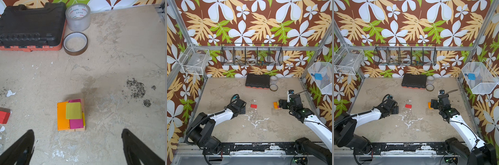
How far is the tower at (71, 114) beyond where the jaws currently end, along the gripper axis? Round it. 8 cm more.
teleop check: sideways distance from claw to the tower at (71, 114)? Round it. Probably 1 cm left.
